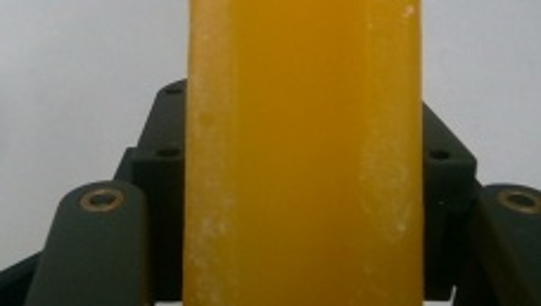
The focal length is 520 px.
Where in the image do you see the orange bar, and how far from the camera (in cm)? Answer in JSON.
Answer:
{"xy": [304, 143], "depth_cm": 7.2}

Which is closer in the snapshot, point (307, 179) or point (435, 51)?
point (307, 179)

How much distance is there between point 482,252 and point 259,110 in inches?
1.50

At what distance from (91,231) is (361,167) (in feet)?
0.126

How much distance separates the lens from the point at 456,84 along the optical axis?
0.234 m

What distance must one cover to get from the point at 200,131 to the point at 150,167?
0.049ft

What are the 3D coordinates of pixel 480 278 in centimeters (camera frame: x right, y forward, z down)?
(3.1, 7.8, 1.9)

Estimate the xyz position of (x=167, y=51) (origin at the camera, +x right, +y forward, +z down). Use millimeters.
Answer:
(-46, 224, -45)

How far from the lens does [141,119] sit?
0.214m

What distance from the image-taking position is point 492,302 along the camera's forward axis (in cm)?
7.5

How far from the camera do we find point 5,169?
0.202m

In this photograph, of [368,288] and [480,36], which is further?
[480,36]

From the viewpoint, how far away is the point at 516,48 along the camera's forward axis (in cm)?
24.1

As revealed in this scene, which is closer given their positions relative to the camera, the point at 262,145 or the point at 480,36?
the point at 262,145

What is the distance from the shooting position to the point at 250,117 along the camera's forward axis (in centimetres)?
7.2

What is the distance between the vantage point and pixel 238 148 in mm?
72

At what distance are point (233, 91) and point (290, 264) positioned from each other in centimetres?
2.5

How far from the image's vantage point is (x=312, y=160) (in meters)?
0.072
